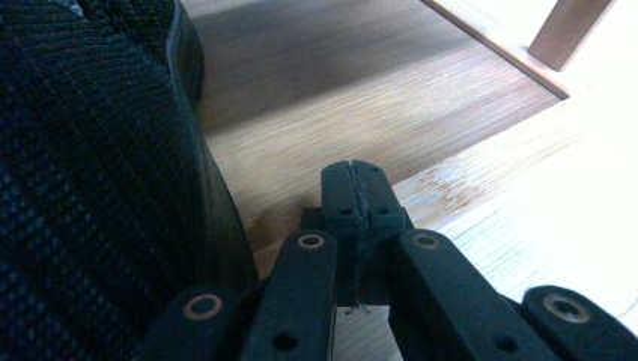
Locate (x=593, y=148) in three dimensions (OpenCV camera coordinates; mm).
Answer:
(120, -14, 140)

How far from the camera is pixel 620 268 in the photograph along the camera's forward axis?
0.357ft

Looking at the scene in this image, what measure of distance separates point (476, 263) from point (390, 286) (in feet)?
0.150

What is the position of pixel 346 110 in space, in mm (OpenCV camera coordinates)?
(13, -32, 148)

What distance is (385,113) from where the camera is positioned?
148 mm

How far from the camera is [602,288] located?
0.105 metres

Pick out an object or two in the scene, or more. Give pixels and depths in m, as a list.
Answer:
- bottom shelf [361,98]: 0.153 m

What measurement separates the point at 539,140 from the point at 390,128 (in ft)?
0.201

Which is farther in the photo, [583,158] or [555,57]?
[555,57]

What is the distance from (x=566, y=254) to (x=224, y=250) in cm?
11.3

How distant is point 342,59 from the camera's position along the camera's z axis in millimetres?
169

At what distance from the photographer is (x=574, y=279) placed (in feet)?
0.349

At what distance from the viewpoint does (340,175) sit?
9.3cm

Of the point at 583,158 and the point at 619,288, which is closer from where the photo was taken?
the point at 619,288

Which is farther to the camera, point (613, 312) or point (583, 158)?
point (583, 158)

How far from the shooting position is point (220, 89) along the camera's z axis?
15.5 cm

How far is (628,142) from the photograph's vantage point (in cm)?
14.4

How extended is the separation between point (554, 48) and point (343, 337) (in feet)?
0.544
